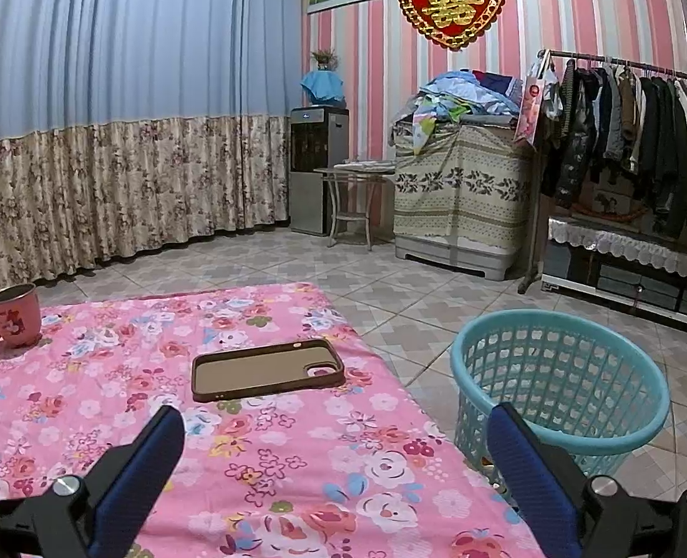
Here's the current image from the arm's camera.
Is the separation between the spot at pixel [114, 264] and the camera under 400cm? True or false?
True.
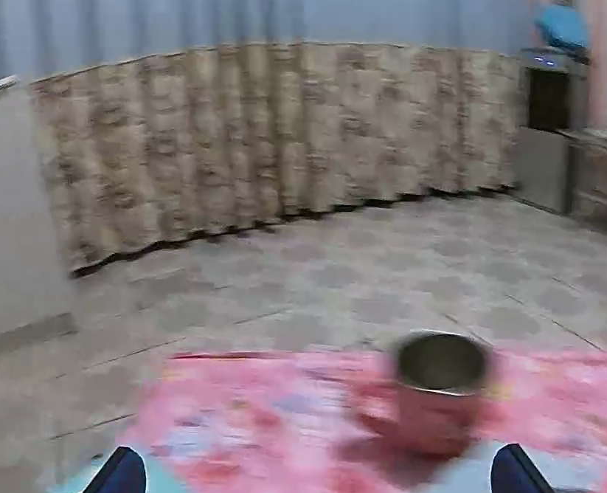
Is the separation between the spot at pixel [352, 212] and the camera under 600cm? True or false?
True.
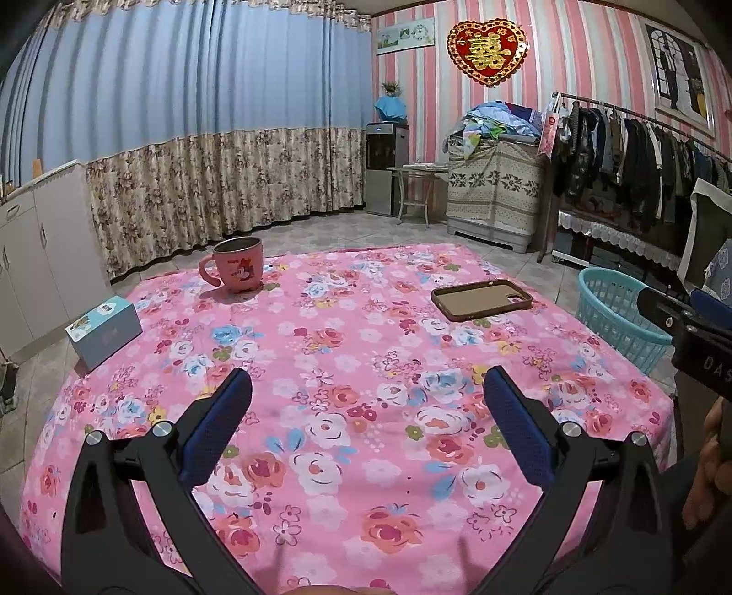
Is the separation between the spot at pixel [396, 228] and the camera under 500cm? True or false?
True.
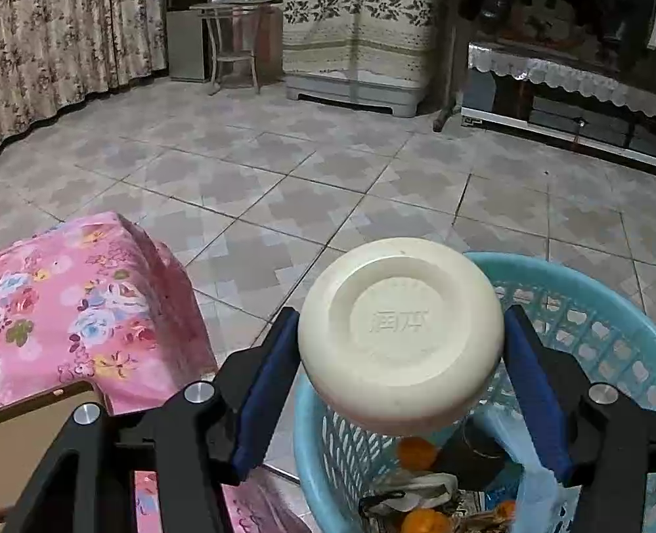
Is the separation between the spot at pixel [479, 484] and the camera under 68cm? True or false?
True.
